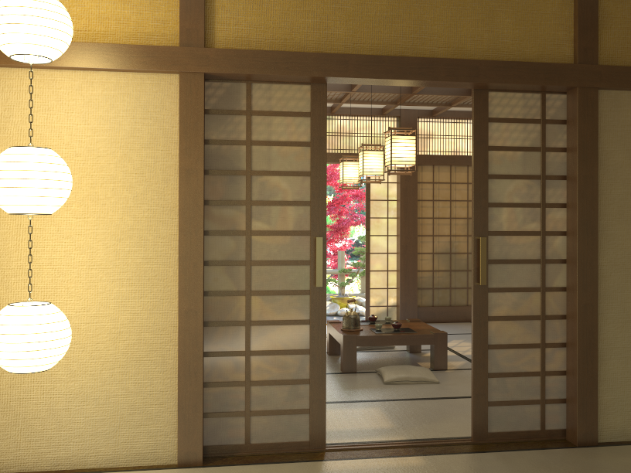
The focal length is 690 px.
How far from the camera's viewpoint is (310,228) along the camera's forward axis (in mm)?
4164

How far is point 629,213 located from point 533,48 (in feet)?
3.99

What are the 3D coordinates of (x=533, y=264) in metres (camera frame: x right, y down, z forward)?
(1.40, 0.18, 4.37)

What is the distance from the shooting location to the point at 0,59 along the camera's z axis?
3.74 metres

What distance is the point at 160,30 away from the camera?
12.8 ft

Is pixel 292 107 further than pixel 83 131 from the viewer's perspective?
Yes

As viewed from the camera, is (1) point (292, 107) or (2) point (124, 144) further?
(1) point (292, 107)

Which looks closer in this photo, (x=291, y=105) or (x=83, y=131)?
(x=83, y=131)

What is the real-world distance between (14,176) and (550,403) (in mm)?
3411

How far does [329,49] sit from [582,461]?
9.24 feet

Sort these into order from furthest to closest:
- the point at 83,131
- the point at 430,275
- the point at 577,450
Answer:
the point at 430,275
the point at 577,450
the point at 83,131

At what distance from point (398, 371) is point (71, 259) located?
3173mm

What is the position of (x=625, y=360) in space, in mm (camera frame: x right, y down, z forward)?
(1974, 789, 4321)

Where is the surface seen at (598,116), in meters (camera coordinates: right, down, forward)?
(1.77, -0.75, 4.22)

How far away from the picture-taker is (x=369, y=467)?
3.86m

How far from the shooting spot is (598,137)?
4277 millimetres

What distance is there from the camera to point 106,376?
12.8 feet

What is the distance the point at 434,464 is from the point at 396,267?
5910mm

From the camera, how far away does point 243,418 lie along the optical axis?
4.14 m

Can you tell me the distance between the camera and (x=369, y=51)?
4074mm

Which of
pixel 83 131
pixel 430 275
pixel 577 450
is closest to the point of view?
pixel 83 131

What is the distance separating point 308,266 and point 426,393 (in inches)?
78.7

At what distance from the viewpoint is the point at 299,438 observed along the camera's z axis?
419 centimetres
